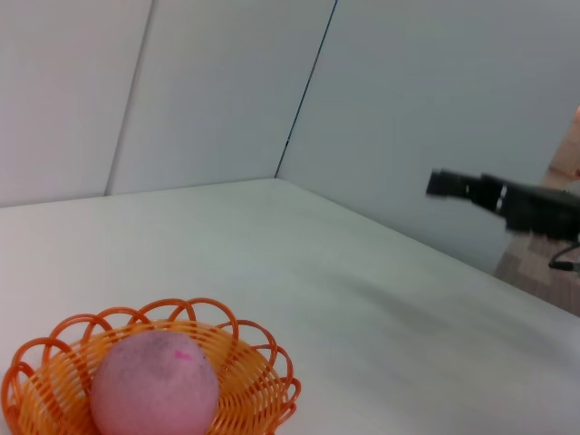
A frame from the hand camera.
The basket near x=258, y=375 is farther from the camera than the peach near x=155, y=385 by 8.7cm.
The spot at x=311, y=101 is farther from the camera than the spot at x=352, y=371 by 46.4cm.
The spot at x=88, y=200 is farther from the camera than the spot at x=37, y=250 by 12.3cm.
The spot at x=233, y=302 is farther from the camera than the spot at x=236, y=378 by 10.8cm.
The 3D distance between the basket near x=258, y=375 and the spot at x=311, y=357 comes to 7.6cm.
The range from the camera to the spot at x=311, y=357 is 42.1cm.
